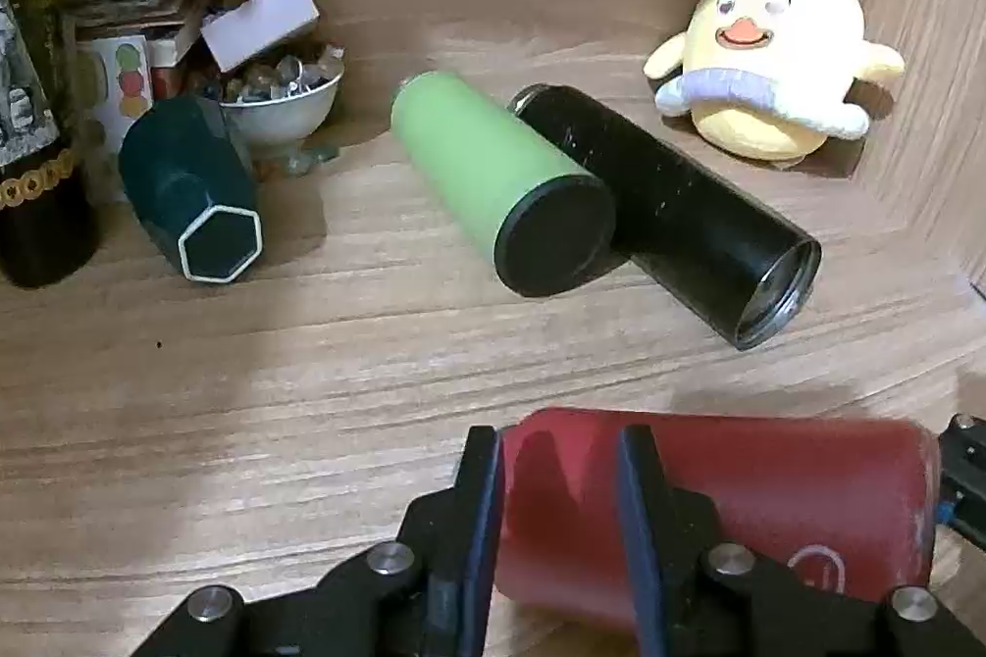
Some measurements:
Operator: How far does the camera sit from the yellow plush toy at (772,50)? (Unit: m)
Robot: 0.398 metres
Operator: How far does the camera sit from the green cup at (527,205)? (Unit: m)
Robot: 0.255 metres
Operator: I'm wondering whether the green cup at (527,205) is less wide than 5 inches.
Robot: yes
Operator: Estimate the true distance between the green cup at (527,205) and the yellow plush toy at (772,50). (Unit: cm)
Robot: 26.2 centimetres
